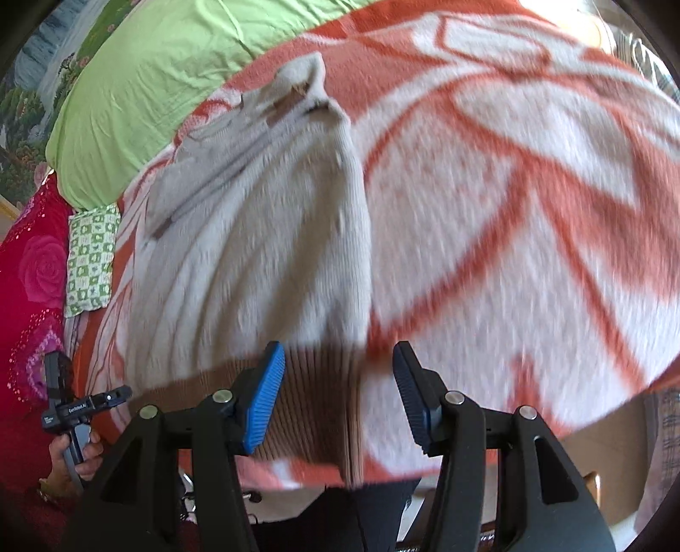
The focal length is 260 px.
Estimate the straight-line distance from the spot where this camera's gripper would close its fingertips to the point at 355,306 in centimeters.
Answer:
2.4

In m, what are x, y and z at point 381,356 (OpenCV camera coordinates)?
(0.022, 0.038, 0.123)

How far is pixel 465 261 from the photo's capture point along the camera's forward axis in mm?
119

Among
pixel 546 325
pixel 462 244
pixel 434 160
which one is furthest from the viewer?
pixel 434 160

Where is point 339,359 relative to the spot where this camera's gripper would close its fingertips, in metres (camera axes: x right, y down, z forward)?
(0.000, 0.004, -0.004)

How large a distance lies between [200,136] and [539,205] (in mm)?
616

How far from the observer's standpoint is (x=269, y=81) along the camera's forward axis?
42.7 centimetres

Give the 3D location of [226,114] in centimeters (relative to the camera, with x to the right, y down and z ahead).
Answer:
(-23.8, -35.3, 44.3)

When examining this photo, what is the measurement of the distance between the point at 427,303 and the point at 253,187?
24.8 cm

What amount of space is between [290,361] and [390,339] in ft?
0.184

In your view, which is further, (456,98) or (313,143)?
(313,143)

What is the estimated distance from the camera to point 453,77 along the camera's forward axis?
7.52 inches

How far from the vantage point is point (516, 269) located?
0.102 meters

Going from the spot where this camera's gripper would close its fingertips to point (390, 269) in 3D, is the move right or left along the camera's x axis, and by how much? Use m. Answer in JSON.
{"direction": "right", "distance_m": 0.028}

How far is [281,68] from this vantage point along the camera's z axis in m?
0.341

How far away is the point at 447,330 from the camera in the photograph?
0.366 ft

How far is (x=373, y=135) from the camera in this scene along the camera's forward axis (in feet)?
0.699

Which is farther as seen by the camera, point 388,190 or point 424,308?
point 388,190

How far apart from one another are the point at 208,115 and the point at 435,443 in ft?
2.314

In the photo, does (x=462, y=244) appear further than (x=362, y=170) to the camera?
No

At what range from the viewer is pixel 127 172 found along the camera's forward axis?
54.1cm

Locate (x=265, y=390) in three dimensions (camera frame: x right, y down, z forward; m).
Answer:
(-0.026, 0.041, 0.088)

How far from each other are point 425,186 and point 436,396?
128 mm

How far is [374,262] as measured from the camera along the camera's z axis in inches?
5.83

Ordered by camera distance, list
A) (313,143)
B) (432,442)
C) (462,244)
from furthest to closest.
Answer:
(313,143) → (462,244) → (432,442)

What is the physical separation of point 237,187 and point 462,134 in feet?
0.859

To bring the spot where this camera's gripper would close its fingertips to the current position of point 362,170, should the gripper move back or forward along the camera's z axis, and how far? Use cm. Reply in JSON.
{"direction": "forward", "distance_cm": 6.3}
